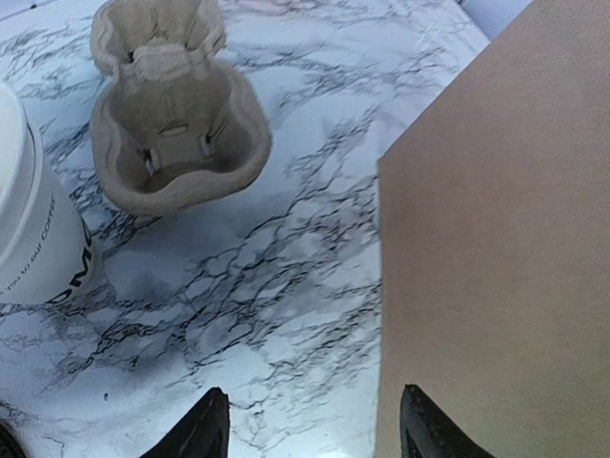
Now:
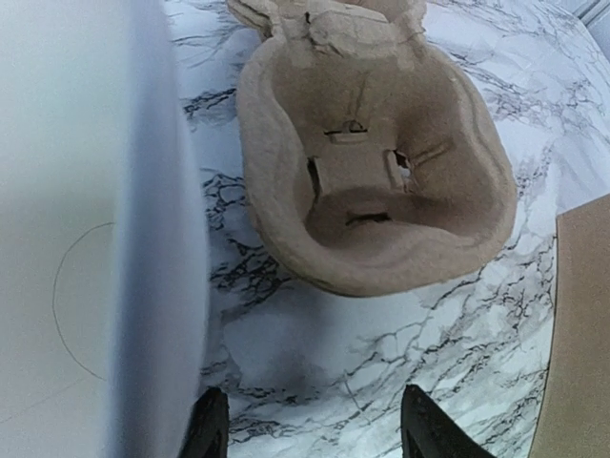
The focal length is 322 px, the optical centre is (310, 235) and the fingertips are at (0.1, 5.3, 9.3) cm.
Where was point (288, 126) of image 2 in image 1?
[115, 130]
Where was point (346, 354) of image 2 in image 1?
[182, 273]
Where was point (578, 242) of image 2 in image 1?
[391, 176]
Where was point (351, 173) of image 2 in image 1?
[175, 153]
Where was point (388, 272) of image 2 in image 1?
[163, 195]
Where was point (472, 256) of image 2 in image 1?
[225, 182]
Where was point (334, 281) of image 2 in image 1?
[132, 204]
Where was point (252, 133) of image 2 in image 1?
[96, 138]
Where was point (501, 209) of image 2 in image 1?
[255, 151]
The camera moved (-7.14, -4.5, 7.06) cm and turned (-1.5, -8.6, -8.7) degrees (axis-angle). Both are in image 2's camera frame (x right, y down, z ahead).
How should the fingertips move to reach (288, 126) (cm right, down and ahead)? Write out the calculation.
In image 1: (115, 130)
Lens distortion: too large to triangulate
Depth ≈ 10.0 cm
Right of the camera = (x - centre x) · depth / focal length = (288 - 310) · 10.0 / 322 = -0.7 cm
Down from the camera = (y - centre y) · depth / focal length = (126 - 235) · 10.0 / 322 = -3.4 cm
From the fingertips = (right, down, depth) - fingertips = (-0.7, -3.4, 10.0) - (0.1, 5.3, 9.3) = (-0.8, -8.7, 0.7) cm
Between the fingers? no
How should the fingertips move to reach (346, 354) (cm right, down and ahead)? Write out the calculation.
In image 1: (182, 273)
Lens distortion: too large to triangulate
Depth ≈ 13.7 cm
Right of the camera ≈ 1.6 cm
Down from the camera ≈ 5.3 cm
From the fingertips = (right, down, depth) - fingertips = (1.6, 5.3, 13.7) - (0.1, 5.3, 9.3) = (1.5, 0.0, 4.4) cm
Between the fingers? no
